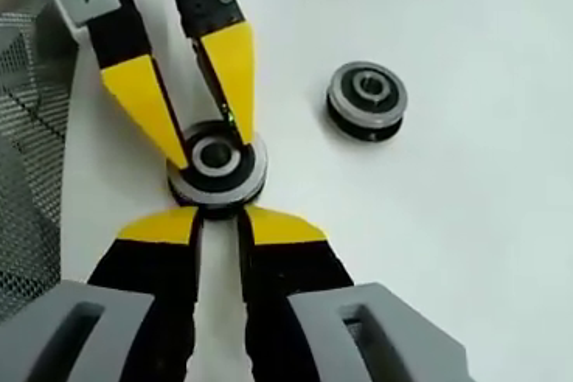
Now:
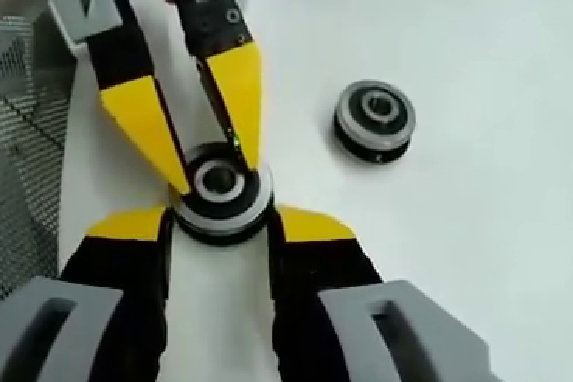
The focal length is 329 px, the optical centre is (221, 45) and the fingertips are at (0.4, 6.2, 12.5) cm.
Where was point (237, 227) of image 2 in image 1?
[234, 201]
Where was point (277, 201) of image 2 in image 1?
[268, 179]
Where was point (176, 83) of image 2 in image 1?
[173, 63]
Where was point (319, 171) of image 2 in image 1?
[311, 149]
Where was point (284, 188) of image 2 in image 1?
[276, 168]
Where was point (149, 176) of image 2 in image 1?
[148, 152]
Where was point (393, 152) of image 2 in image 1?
[386, 131]
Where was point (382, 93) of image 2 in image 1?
[374, 74]
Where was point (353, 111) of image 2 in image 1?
[345, 90]
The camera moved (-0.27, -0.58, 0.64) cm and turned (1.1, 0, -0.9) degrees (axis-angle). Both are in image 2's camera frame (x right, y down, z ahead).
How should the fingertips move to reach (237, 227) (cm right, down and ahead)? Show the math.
Same point in image 1: (234, 201)
Lens distortion: too large to triangulate
Depth ≈ 10.8 cm
Right of the camera ≈ 0.6 cm
Down from the camera ≈ 6.7 cm
From the fingertips = (right, down, depth) - fingertips = (0.6, 6.7, 10.8) - (0.4, 6.2, 12.5) = (0.2, 0.5, -1.7) cm
Between the fingers? yes
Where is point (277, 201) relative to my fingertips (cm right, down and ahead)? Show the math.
Same point in image 1: (268, 179)
Lens distortion: too large to triangulate
Depth ≈ 13.2 cm
Right of the camera ≈ 2.4 cm
Down from the camera ≈ 6.8 cm
From the fingertips = (right, down, depth) - fingertips = (2.4, 6.8, 13.2) - (0.4, 6.2, 12.5) = (2.0, 0.6, 0.7) cm
Between the fingers? maybe
